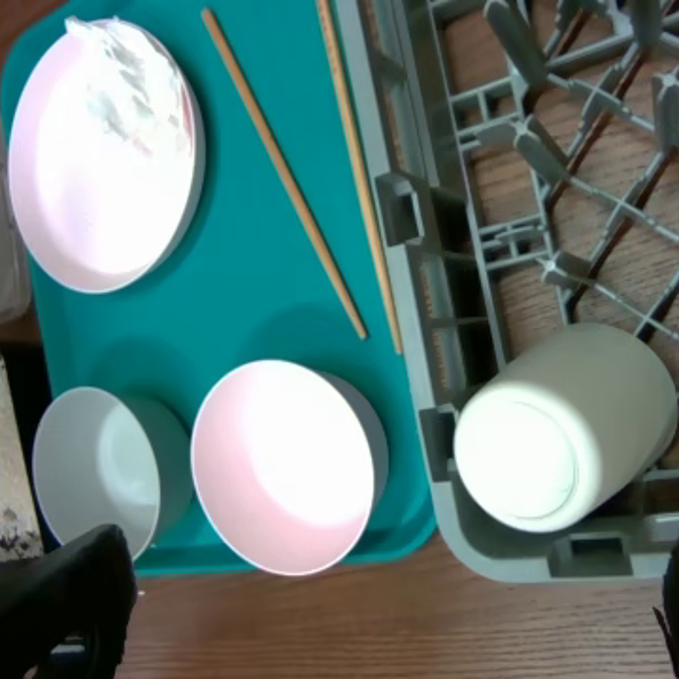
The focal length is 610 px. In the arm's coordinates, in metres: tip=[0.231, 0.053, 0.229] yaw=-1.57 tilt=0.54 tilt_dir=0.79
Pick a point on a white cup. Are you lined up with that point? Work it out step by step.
White cup: at (566, 425)
Where the gripper would land: (541, 421)
Gap right in the picture ≈ 0.009 m
Gap up in the picture ≈ -0.001 m
Picture right, in the arm's axes = (cos(yaw), sin(yaw)) = (cos(-1.57), sin(-1.57)) = (0.001, -1.000)
Picture up, in the arm's axes = (-sin(yaw), cos(yaw)) = (1.000, 0.001)
Move = gap right × picture right + gap up × picture up = 0.009 × (0.001, -1.000) + (-0.001) × (1.000, 0.001) = (-0.001, -0.009) m
Goal = tip + move = (0.231, 0.053) + (-0.001, -0.009) = (0.230, 0.044) m
Distance to move = √((-0.001)² + (-0.009)²) = 0.009 m
Lined up (within 0.02 m)? 0.009 < 0.02, so yes
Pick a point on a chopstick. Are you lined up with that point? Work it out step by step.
Chopstick: at (323, 251)
Where the gripper would land: (541, 421)
Gap right in the picture ≈ -0.151 m
Gap up in the picture ≈ 0.070 m
Picture right, in the arm's axes = (cos(yaw), sin(yaw)) = (cos(-1.57), sin(-1.57)) = (0.001, -1.000)
Picture up, in the arm's axes = (-sin(yaw), cos(yaw)) = (1.000, 0.001)
Move = gap right × picture right + gap up × picture up = -0.151 × (0.001, -1.000) + 0.070 × (1.000, 0.001) = (0.070, 0.151) m
Goal = tip + move = (0.231, 0.053) + (0.070, 0.151) = (0.301, 0.204) m
Distance to move = √(0.070² + 0.151²) = 0.166 m
Lined up (within 0.02 m)? 0.166 ≥ 0.02, so no
